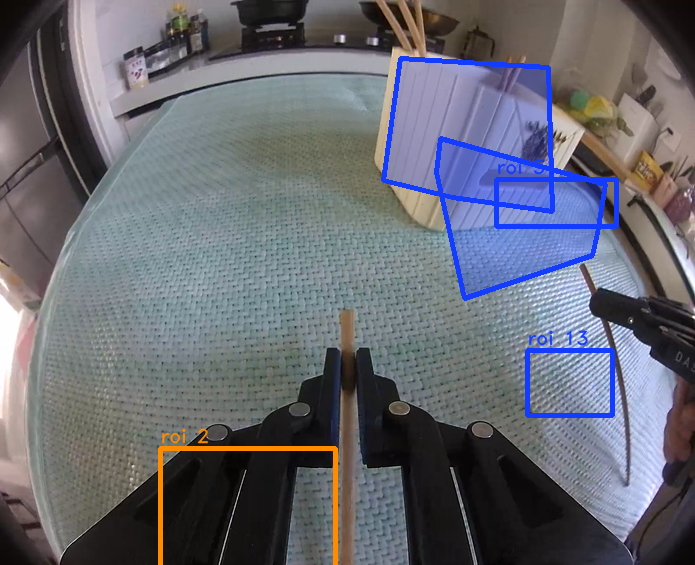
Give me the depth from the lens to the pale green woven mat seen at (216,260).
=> 7.1 in
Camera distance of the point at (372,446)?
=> 2.7 in
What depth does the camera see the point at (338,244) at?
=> 7.7 in
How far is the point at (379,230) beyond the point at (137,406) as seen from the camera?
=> 3.5 in
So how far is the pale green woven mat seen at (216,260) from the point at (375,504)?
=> 7.4 in
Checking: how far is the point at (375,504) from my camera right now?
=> 4.2 in
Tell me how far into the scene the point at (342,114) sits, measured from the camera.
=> 12.9 in
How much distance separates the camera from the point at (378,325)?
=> 6.4 in
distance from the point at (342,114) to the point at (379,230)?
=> 9.4 in
